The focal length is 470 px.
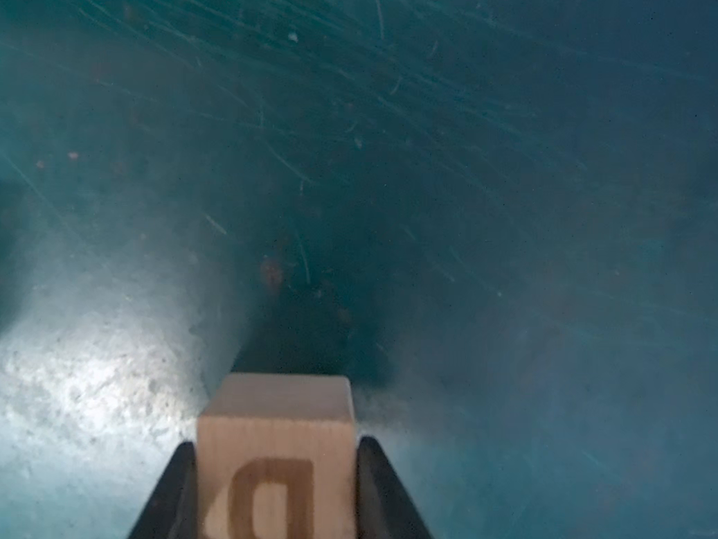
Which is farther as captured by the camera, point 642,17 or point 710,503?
point 710,503

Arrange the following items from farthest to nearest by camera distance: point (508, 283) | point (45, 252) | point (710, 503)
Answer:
point (710, 503) > point (508, 283) > point (45, 252)

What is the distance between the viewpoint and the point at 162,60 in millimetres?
99

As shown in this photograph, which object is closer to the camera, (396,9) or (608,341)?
(396,9)

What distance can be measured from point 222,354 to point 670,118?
12.0 cm

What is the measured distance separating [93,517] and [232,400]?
0.062m

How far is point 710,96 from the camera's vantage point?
0.126 m

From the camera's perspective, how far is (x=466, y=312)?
126 mm

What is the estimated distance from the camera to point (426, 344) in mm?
126

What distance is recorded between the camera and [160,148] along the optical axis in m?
0.103

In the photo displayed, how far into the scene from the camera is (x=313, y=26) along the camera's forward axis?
104mm

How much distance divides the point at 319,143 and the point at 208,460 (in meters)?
0.068

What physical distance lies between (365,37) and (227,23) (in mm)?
32

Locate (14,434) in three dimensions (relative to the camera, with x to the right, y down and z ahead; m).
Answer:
(-0.089, 0.040, 0.110)

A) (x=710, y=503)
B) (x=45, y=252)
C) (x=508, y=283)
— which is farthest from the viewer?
(x=710, y=503)

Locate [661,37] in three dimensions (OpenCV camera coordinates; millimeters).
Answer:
(69, -51, 121)

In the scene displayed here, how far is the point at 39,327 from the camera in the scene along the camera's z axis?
0.347 ft

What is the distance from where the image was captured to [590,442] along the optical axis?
139 millimetres

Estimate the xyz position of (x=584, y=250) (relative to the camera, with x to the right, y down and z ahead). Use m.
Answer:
(0.053, -0.005, 0.128)

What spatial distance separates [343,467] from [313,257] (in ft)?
0.148

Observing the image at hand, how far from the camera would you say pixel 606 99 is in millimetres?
121

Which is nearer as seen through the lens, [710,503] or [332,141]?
[332,141]
